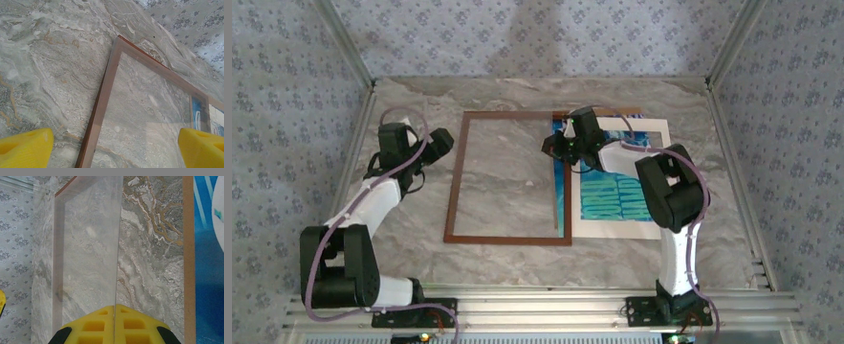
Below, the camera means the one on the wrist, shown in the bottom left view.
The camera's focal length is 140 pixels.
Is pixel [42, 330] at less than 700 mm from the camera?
Yes
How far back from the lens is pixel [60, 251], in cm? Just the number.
31.6
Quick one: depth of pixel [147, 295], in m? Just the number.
0.139
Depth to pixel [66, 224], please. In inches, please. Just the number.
11.4
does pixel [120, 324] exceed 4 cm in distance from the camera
Yes
